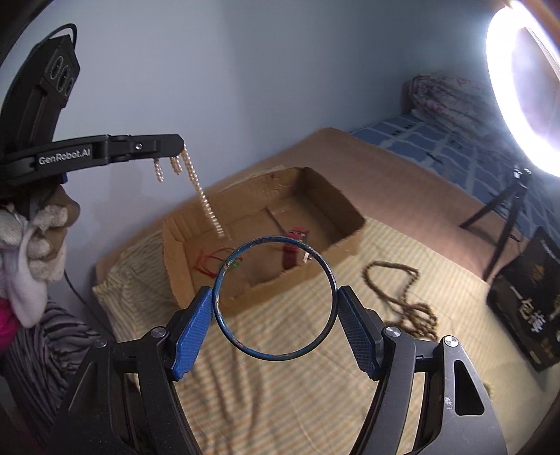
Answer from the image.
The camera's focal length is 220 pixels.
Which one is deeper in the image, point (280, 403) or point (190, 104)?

My answer is point (190, 104).

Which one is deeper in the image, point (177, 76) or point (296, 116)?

My answer is point (296, 116).

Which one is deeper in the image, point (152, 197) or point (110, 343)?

My answer is point (152, 197).

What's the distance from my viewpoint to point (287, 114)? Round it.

Roughly 49 cm.

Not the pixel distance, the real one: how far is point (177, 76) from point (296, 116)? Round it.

Approximately 33 cm.

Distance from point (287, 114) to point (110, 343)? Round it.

They're about 56 cm apart.

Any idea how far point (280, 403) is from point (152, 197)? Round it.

Around 43 cm, point to point.

